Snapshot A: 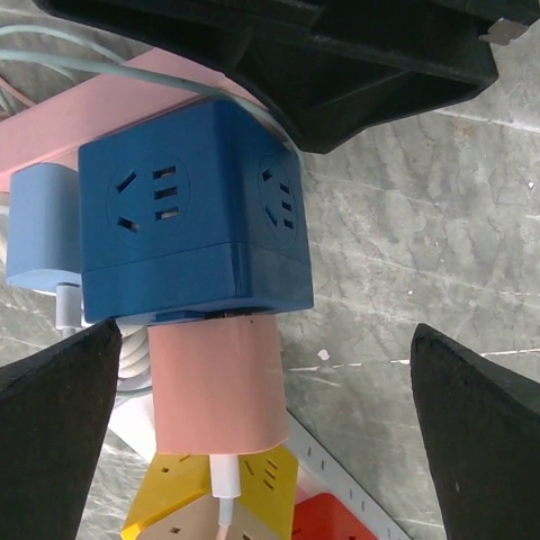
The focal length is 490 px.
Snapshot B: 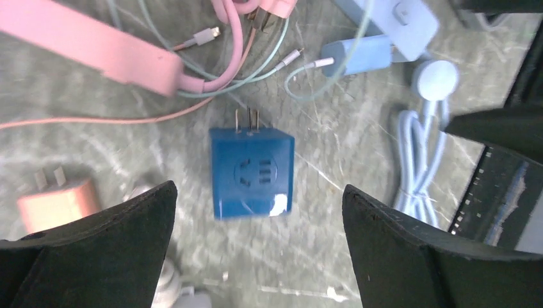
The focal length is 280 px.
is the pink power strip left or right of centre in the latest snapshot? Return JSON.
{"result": "left"}
